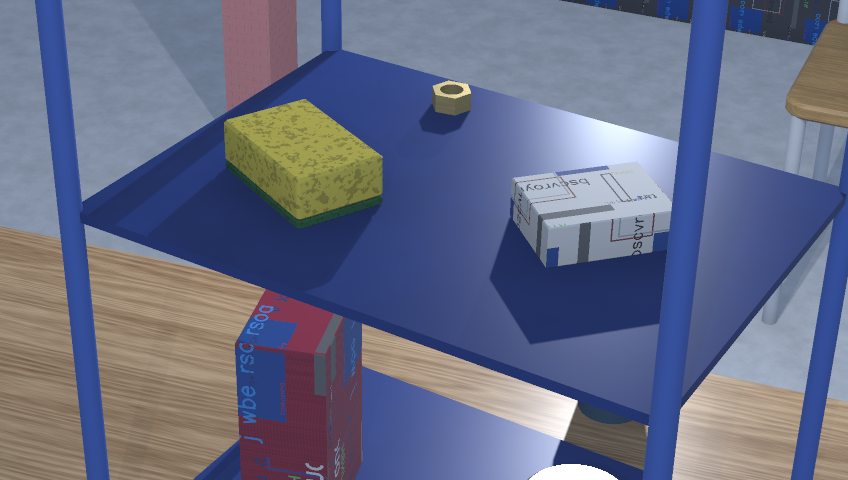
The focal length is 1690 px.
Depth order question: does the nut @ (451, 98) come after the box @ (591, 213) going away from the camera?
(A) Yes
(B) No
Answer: A
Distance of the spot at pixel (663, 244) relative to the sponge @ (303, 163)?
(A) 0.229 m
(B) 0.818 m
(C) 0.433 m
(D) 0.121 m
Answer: A
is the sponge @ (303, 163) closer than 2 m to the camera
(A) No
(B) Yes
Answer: B
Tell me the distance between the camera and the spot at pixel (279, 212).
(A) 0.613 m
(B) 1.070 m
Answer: B
